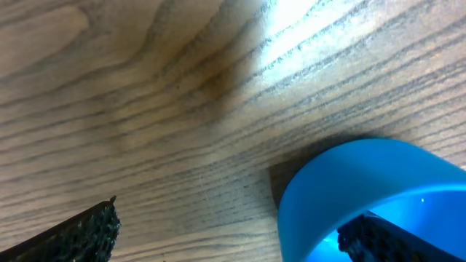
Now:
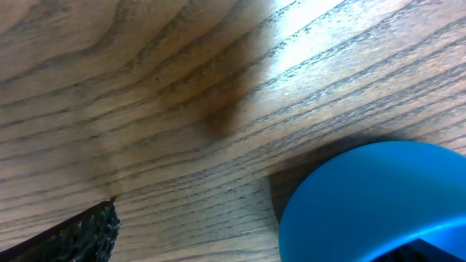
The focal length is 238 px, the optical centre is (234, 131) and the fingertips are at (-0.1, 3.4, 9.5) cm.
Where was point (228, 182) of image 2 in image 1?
[235, 173]
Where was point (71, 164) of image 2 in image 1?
[104, 157]
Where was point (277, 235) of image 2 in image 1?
[276, 220]
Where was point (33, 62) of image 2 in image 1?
[77, 74]
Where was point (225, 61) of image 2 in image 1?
[233, 73]
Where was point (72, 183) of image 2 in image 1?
[104, 173]
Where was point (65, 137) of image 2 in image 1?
[100, 134]
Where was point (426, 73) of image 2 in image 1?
[397, 83]
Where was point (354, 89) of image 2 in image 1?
[339, 95]
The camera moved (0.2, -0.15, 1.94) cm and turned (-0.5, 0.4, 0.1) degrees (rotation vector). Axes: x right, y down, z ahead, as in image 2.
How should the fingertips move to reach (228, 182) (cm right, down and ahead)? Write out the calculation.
In image 1: (235, 173)
Lens distortion: small
Corrected for the turn = (235, 173) rotated by (0.5, -0.4, -0.1) degrees = (233, 171)
Shift in y = 171 − 182 = -11 px
Pixels from centre = 171 − 131 = 40 px
Depth = (focal length × move down − pixels from centre × move ahead) / shift = (238 × (-0.15) − 40 × 1.94) / (-11) = (-35.7 − 77.6) / (-11) = -113.3 / (-11) = 10.3 cm
Right of the camera = (x − centre x) × depth / focal length = (228 − 234) × 10.3 / 238 = -0.3 cm
Down from the camera = (y − centre y) × depth / focal length = (182 − 131) × 10.3 / 238 = 2.2 cm
Offset = (right, down, depth) − fingertips = (-0.3, 2.2, 10.3) − (-0.1, 3.4, 9.5) = (-0.2, -1.2, 0.8) cm
Would the fingertips close on that exact spot? maybe
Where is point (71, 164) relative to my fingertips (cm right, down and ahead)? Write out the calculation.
In image 1: (104, 157)
Lens distortion: small
Corrected for the turn = (104, 157) rotated by (0.5, -0.4, -0.1) degrees = (102, 155)
Shift in x = 102 − 71 = 31 px
Pixels from centre = 102 − 234 = -132 px
Depth = (focal length × move right − pixels from centre × move ahead) / shift = (238 × 0.2 − (-132) × 1.94) / 31 = (47.6 − (-256.08)) / 31 = 303.68 / 31 = 9.8 cm
Right of the camera = (x − centre x) × depth / focal length = (71 − 234) × 9.8 / 238 = -6.7 cm
Down from the camera = (y − centre y) × depth / focal length = (164 − 131) × 9.8 / 238 = 1.4 cm
Offset = (right, down, depth) − fingertips = (-6.7, 1.4, 9.8) − (-0.1, 3.4, 9.5) = (-6.6, -2.0, 0.3) cm
Would the fingertips close on that exact spot? no
